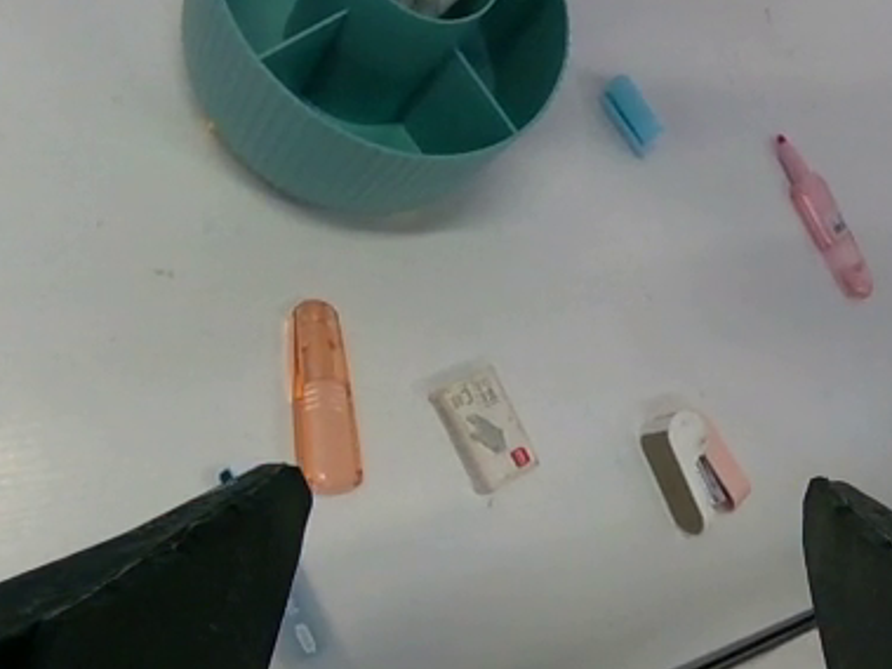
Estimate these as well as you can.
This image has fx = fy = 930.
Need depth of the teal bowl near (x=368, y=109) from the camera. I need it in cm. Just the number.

40.1

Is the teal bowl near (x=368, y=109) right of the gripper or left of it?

left

